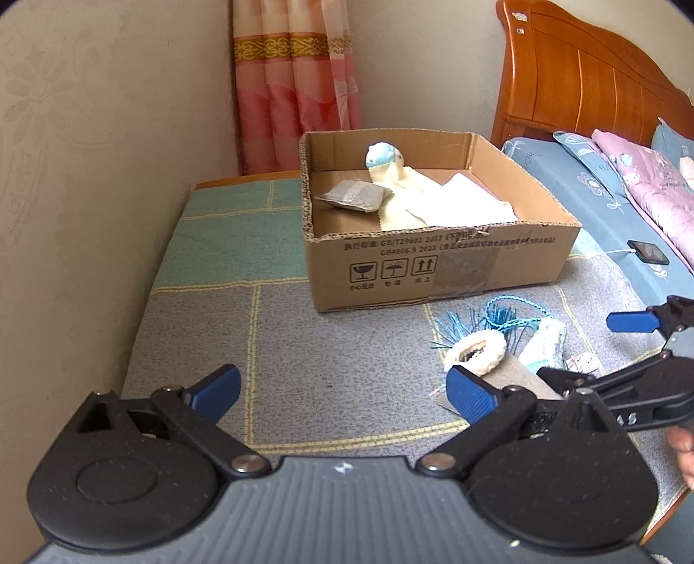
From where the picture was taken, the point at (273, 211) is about 36.8 centimetres away.
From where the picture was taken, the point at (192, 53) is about 36.7 centimetres away.
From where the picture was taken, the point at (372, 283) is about 24.6 centimetres away.
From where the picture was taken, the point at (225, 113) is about 59.9 centimetres away.
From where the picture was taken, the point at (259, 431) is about 19.4 centimetres away.
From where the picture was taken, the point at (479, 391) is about 10.2 centimetres away.
